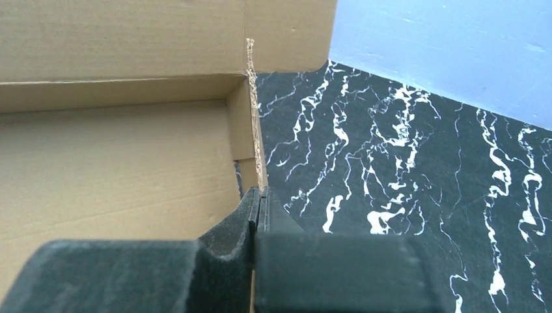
Quick one: depth of point (307,229) in centimetres?
Answer:
30.6
At which pixel can you see the box, and how far away, in centimetres?
Answer:
(118,150), 20.5 cm
What is the distance between the camera and point (433,232) in centimetres?
Answer:
31.5
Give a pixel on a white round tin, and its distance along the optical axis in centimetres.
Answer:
Not found.
